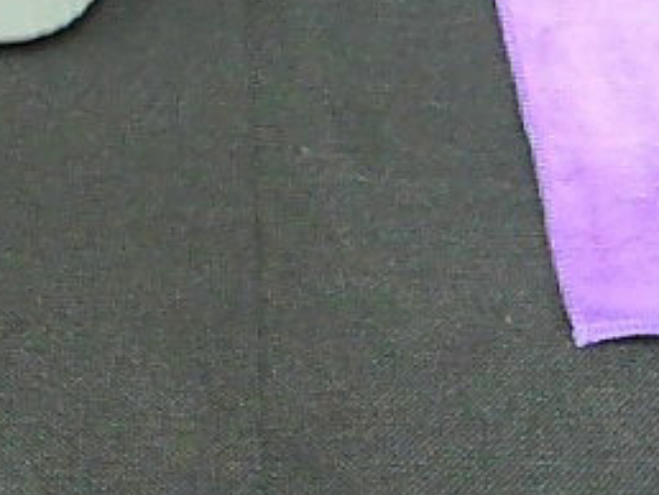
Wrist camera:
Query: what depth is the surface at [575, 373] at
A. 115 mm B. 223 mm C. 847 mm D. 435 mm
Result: D.
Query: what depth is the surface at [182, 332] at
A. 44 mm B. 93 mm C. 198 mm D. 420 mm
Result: D.
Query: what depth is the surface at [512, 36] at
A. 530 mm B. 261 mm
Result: A.
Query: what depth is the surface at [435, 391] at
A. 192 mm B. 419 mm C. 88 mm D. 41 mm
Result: B.
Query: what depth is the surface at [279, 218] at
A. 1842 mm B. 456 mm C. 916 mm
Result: B.
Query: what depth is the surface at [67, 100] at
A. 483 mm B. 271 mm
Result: A.
